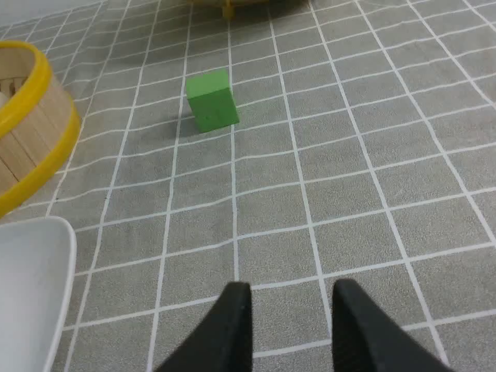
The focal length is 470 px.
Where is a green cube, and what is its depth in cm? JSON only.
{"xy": [206, 87], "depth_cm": 38.8}
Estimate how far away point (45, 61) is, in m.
0.426
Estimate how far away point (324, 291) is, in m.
0.259
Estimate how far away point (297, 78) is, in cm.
43.8
